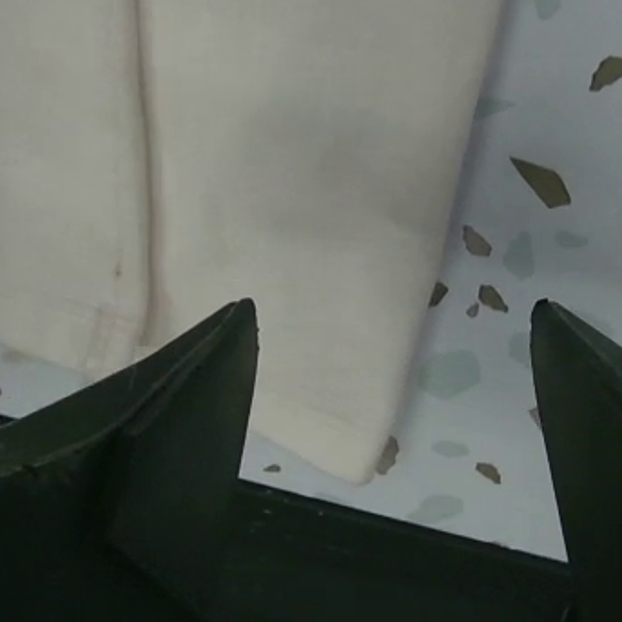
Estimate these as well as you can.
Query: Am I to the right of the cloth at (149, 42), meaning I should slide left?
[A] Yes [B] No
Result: A
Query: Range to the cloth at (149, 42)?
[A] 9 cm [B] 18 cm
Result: B
